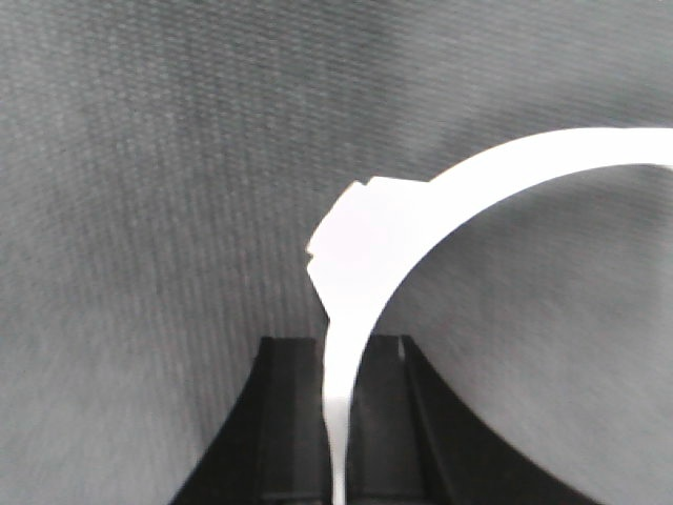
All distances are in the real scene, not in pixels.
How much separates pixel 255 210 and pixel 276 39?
0.038m

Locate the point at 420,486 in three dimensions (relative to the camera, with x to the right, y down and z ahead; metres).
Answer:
(0.013, 0.038, 0.079)

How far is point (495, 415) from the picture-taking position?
0.436 ft

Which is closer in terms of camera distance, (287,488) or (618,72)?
(287,488)

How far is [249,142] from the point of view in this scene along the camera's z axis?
11.8 centimetres

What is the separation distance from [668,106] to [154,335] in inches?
5.09

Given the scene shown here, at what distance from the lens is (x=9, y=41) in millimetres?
114

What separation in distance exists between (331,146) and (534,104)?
4.5 cm

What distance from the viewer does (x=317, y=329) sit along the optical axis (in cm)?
12.9

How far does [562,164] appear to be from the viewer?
0.099 m

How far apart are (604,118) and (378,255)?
0.191 ft

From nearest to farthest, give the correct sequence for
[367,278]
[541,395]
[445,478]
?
[445,478], [367,278], [541,395]

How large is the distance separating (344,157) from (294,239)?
0.89 inches

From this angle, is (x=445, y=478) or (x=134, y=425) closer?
(x=445, y=478)

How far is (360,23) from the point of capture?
4.33 inches

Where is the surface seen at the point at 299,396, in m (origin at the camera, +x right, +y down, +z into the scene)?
(-0.007, 0.029, 0.093)

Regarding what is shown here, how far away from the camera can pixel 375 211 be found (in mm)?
104

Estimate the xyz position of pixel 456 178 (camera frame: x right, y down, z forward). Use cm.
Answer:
(2.3, -1.1, 10.1)

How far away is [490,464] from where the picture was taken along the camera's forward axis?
0.070 m

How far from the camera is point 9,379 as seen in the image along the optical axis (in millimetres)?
137

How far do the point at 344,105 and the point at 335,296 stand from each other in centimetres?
4.2

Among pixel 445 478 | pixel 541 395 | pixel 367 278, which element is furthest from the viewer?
pixel 541 395

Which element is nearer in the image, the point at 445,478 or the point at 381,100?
the point at 445,478
